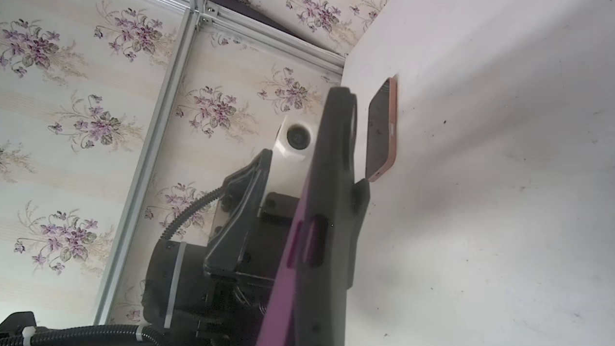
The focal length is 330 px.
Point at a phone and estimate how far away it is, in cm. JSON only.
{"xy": [383, 109], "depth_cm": 50.8}
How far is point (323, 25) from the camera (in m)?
0.809
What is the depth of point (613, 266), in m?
0.180
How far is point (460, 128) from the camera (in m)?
0.338
